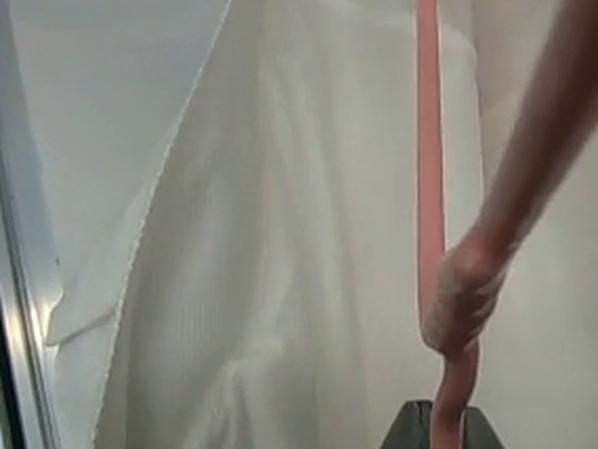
Pixel [9, 353] has a depth from the camera of 50.8 cm.
In camera coordinates, pixel [51, 414] has a depth of 49.6 cm.
Checking pixel [303, 11] against pixel [38, 131], the one with less depth is pixel [303, 11].
Seen from the camera, pixel [97, 162] lies at a depth of 56.1 cm.
Measured from the camera, pixel [74, 248] is 53.7 cm away.
Pixel [112, 126] is at a depth of 57.3 cm.
A string stretched from pixel [303, 11] to pixel [51, 414] would measure 38.2 cm.
